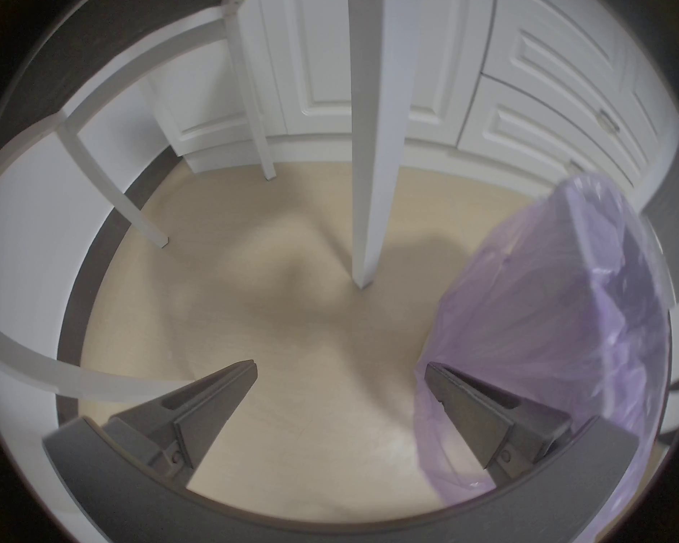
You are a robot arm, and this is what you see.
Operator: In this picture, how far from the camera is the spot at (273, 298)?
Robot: Maybe 28.8cm.
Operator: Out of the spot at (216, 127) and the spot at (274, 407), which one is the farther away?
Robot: Farther: the spot at (216, 127)
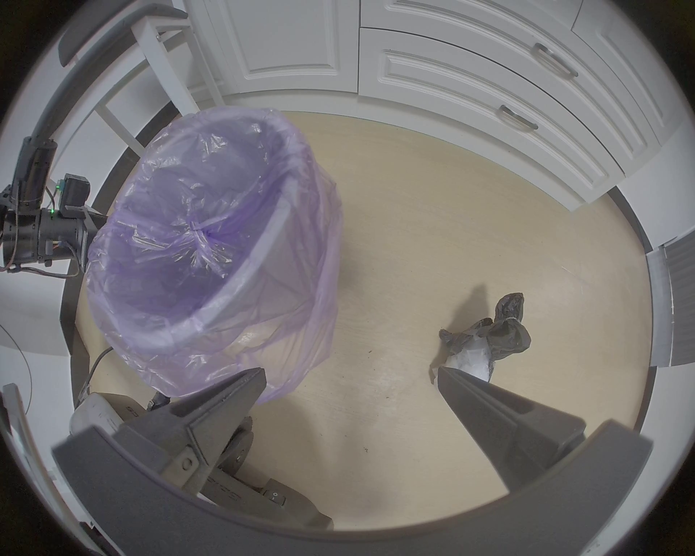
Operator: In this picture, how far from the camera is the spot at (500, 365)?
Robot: Maybe 29.1cm.
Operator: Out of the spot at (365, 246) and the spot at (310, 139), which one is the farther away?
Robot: Farther: the spot at (310, 139)
